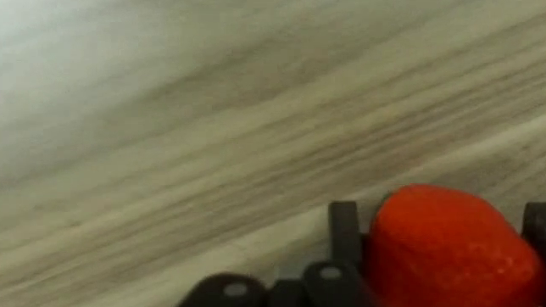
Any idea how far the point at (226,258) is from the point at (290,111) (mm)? 54 millimetres
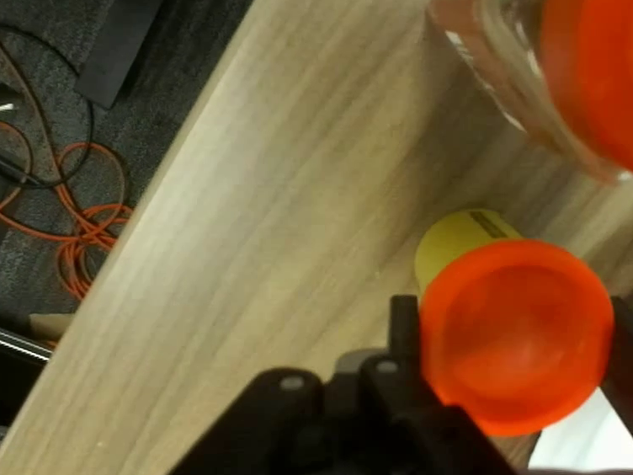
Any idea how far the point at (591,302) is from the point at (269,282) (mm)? 100 millimetres
